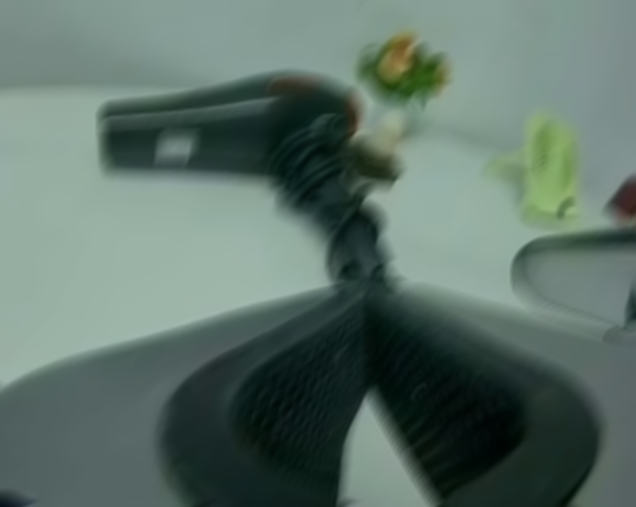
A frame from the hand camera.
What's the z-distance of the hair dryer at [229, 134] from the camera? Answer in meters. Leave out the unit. 0.28
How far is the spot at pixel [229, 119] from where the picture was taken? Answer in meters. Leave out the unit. 0.27
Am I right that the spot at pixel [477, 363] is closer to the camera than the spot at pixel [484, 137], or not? yes
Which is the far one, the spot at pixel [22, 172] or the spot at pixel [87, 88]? spot at pixel [87, 88]
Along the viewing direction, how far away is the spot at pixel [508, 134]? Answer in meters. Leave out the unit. 0.68
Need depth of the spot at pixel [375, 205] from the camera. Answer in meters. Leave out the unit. 0.38
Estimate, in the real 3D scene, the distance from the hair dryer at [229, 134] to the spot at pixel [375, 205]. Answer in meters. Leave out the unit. 0.17
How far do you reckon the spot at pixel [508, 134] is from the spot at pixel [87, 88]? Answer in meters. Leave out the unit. 0.76
